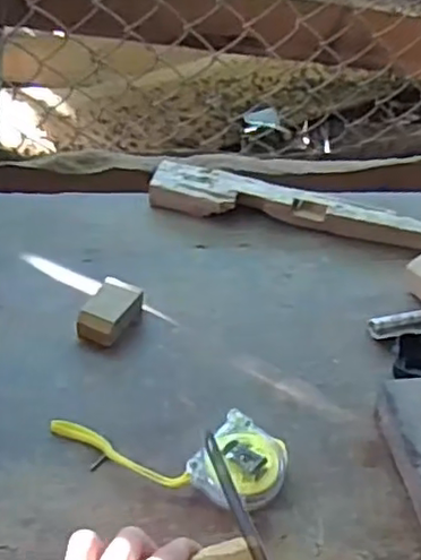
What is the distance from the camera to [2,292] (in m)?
0.681

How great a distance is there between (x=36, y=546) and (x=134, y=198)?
1.380ft

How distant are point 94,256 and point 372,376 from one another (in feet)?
1.009

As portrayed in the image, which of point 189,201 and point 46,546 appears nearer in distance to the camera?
point 46,546

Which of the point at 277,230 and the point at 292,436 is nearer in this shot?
the point at 292,436

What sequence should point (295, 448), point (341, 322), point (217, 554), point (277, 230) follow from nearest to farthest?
1. point (217, 554)
2. point (295, 448)
3. point (341, 322)
4. point (277, 230)

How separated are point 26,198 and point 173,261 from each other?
194mm

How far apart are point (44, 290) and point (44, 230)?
9.3 centimetres

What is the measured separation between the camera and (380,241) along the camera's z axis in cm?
76.4

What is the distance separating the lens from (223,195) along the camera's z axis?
788 mm

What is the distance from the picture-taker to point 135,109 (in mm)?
2103

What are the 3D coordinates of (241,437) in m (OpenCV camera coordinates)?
(0.024, 0.121, 0.533)

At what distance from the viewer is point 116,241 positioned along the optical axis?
75.0 centimetres

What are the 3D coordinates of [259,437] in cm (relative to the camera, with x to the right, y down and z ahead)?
(3.8, 12.2, 53.4)

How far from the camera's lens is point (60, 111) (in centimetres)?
208.4

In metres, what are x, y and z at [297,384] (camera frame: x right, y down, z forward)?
(0.077, 0.093, 0.618)

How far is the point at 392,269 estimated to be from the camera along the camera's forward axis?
0.738 meters

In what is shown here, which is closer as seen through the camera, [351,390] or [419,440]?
[419,440]

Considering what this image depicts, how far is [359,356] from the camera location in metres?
0.644

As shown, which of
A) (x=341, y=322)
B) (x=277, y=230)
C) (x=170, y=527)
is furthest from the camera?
(x=277, y=230)

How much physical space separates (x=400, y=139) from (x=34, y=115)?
1.215m

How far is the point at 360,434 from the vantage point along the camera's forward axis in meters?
0.579

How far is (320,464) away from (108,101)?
174.1 centimetres
